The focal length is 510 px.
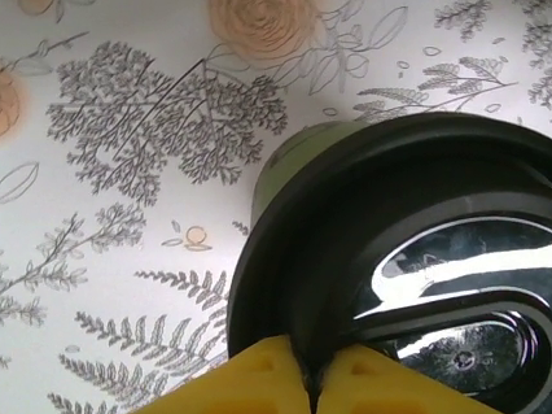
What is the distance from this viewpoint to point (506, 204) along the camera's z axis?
0.080 meters

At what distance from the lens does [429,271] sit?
86 mm

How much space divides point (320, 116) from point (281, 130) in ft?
0.054

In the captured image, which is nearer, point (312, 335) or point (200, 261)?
point (312, 335)

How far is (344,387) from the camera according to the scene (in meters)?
0.074

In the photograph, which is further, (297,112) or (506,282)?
(297,112)

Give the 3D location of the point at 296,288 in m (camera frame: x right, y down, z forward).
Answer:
(0.004, 0.014, 0.090)

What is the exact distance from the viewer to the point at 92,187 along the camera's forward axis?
193mm

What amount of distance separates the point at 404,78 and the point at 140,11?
103 millimetres

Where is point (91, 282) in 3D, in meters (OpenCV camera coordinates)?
(-0.072, 0.029, 0.203)

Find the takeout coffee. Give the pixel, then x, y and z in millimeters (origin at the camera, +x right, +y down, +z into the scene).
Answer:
(442, 286), at (29, 14, 87)

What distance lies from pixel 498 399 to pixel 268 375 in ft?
0.169

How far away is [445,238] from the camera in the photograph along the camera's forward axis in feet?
0.272

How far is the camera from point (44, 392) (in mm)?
213

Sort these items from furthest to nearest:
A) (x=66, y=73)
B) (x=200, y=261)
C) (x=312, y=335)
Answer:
(x=200, y=261)
(x=66, y=73)
(x=312, y=335)

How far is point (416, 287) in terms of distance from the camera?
0.284ft

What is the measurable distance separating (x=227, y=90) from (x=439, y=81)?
86mm

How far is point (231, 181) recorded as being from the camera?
200 millimetres
